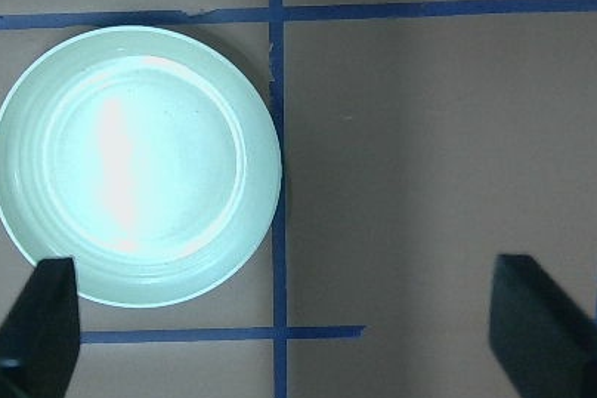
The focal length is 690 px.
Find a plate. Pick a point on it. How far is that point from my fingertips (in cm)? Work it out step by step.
Where the fingertips would meet: pixel (283, 276), depth ≈ 15.9 cm
Plate: pixel (135, 154), depth ≈ 48.6 cm
Forward = object depth - fingertip depth = 48.6 - 15.9 = 32.7 cm
Right of the fingertips ≈ -8.0 cm
Down from the fingertips ≈ -0.6 cm
Straight-line distance = sqrt(forward^2 + right^2 + down^2) = sqrt(32.7^2 + (-8.0)^2 + (-0.6)^2) = 33.7 cm
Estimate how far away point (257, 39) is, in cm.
47.5
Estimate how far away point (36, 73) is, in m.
0.46
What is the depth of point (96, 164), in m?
0.49
